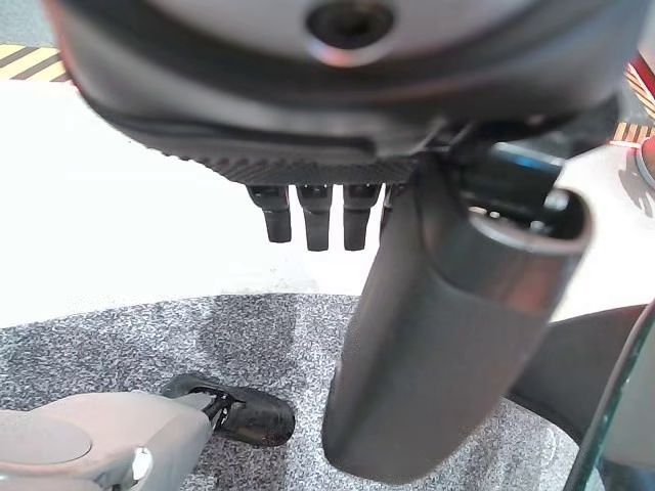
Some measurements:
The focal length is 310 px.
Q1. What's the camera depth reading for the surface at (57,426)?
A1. 7.1 inches or so.

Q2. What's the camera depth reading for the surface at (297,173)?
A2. It's roughly 3.1 inches from the lens.

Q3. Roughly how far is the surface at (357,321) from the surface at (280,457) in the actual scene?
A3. About 19.9 inches apart.

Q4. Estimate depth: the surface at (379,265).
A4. Maybe 2.6 inches.

